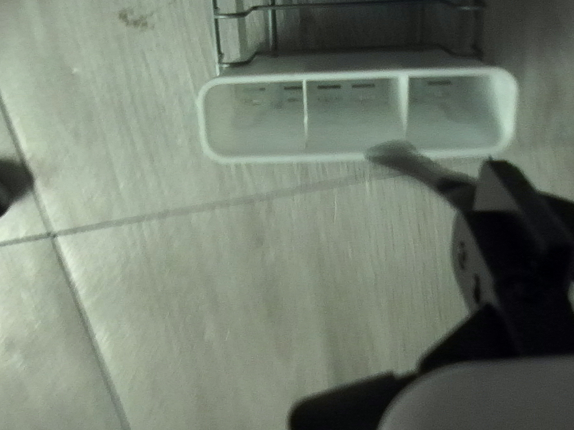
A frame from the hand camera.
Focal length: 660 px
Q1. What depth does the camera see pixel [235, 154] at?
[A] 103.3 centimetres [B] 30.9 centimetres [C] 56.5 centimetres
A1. [B]

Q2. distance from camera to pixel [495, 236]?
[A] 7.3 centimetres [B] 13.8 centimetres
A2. [B]

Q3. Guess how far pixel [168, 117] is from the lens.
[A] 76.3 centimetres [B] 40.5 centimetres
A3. [B]

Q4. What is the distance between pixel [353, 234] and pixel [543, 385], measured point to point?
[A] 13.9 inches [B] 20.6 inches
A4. [A]

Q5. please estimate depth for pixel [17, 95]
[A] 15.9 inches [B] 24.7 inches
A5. [A]

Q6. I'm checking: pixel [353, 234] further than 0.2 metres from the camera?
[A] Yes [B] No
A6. [A]

